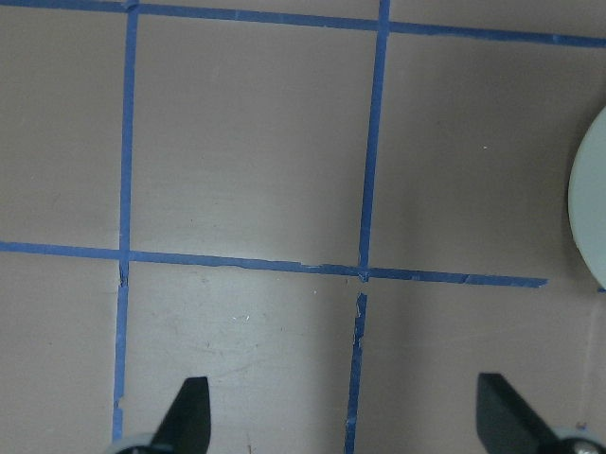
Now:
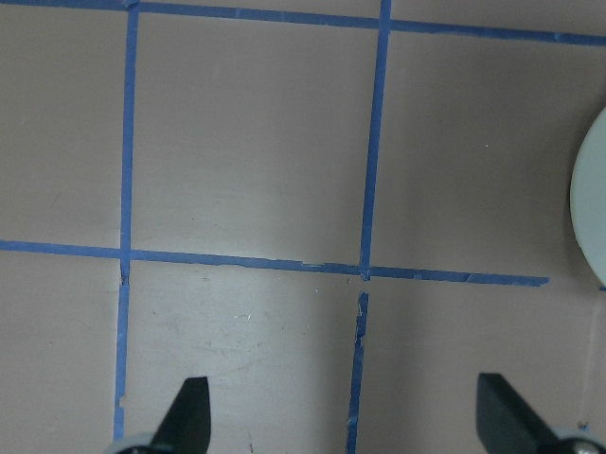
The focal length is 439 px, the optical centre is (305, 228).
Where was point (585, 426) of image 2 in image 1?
[584, 426]
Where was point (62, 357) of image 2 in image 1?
[62, 357]
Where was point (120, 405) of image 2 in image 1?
[119, 406]
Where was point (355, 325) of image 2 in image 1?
[354, 326]
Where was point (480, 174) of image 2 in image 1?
[479, 175]
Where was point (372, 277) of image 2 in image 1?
[370, 278]
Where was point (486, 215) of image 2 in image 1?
[484, 216]
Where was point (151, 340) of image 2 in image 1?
[149, 340]
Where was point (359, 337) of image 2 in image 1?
[357, 338]
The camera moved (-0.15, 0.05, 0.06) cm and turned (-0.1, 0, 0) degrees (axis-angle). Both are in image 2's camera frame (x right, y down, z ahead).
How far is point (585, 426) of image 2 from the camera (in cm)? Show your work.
In image 1: (584, 426)
Lens distortion: small
Without the rotation = (584, 426) rotated by (0.1, 0, 0) degrees = (584, 425)
Parallax in x = 584 - 585 = -1 px, too small to triangulate
Estimated depth ≈ 45.3 cm
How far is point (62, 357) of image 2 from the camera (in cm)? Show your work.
In image 1: (62, 357)
Lens distortion: small
Without the rotation = (62, 357) rotated by (0.1, 0, 0) degrees = (62, 356)
Parallax in y = 356 - 357 = -1 px, too small to triangulate
Estimated depth ≈ 44.8 cm
